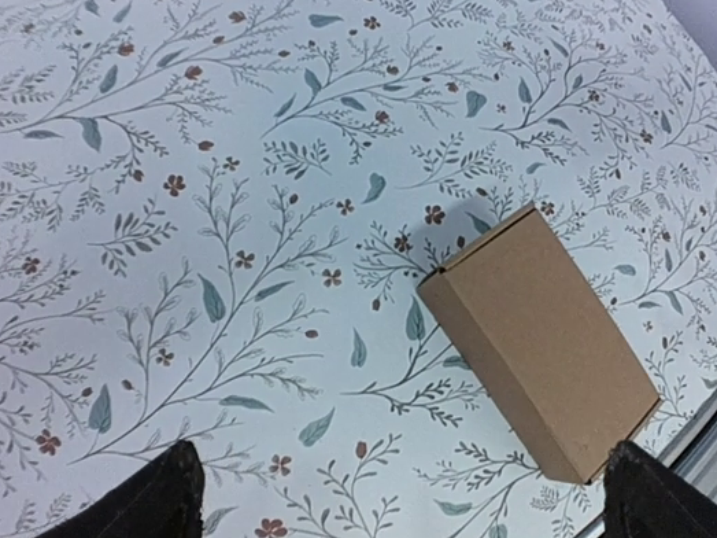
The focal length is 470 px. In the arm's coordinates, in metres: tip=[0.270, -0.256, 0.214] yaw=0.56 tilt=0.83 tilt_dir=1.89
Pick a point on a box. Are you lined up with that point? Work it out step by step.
Box: pixel (512, 299)
Going straight down, the gripper lands at: (320, 427)
Gap right in the image ≈ 0.114 m
Gap up in the image ≈ 0.082 m
Image right, in the arm's axes = (cos(yaw), sin(yaw)) = (cos(0.56), sin(0.56)) = (0.847, 0.531)
Image up, in the arm's axes = (-sin(yaw), cos(yaw)) = (-0.531, 0.847)
Move = gap right · image right + gap up · image up = 0.114 · (0.847, 0.531) + 0.082 · (-0.531, 0.847) = (0.053, 0.130) m
Target = tip + move = (0.270, -0.256) + (0.053, 0.130) = (0.323, -0.126) m
Length of the move = √(0.053² + 0.130²) = 0.140 m
Lined up (within 0.02 m)? 0.140 ≥ 0.02, so no
